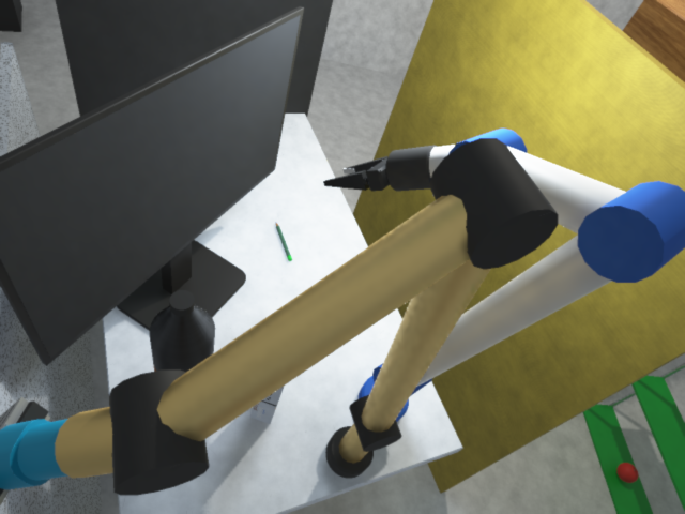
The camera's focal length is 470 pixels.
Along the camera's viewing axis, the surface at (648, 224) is 15.2 in out.
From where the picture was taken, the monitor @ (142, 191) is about 25.7 in away.
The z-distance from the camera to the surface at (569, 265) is 18.4 in.
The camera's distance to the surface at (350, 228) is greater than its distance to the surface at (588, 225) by 30.0 in.
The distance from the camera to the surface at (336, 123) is 108.9 in.
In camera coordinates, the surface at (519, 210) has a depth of 11.2 in.
